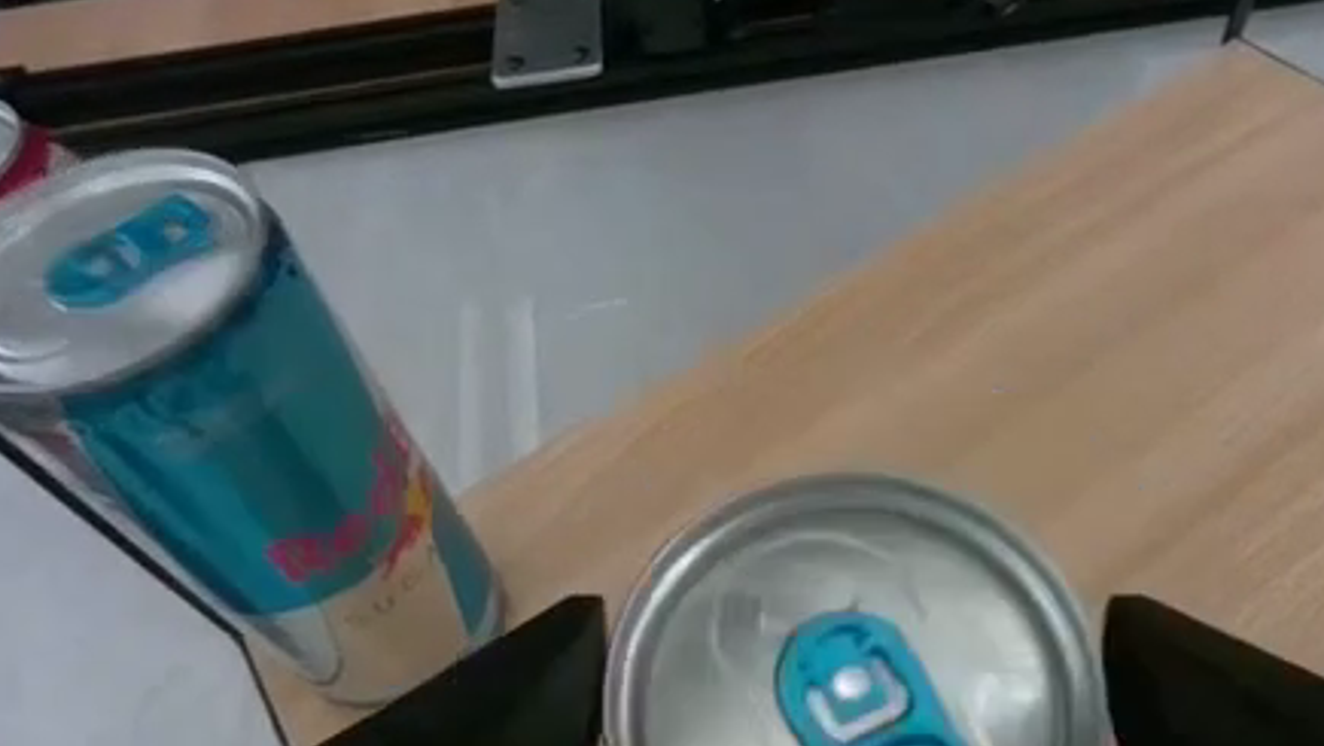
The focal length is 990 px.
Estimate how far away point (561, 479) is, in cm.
28.1
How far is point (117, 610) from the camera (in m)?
0.330
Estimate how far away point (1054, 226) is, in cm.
32.8
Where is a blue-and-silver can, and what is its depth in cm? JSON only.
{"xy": [205, 397], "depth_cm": 14.7}
